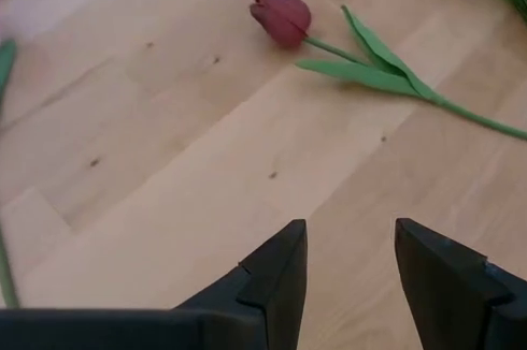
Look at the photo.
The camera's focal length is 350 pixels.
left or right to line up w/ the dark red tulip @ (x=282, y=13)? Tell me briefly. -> I'd say left.
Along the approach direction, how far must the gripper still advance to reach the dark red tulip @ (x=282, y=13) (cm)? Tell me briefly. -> 18.4 cm from the fingertips.
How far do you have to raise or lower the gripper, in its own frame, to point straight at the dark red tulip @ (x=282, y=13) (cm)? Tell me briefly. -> Looks like 8.3 cm up.
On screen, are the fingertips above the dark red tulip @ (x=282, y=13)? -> No.
